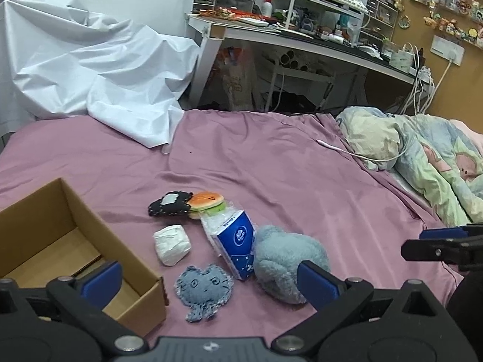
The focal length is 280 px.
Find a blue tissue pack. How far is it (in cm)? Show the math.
Position in the image: (234, 236)
Endpoints: (222, 256), (254, 237)
Span in the image = √((254 − 222)² + (256 − 237)²) = 37 px
Actual span ≈ 4.6 cm
Distance = focal length × actual span ÷ span in the image = 280 × 4.6 ÷ 37 = 34.8 cm
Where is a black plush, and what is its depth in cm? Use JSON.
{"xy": [176, 208], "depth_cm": 37.6}
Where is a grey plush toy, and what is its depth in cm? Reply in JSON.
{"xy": [279, 251], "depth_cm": 27.9}
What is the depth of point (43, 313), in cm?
7.8
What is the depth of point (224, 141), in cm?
55.7
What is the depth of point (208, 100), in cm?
105.0
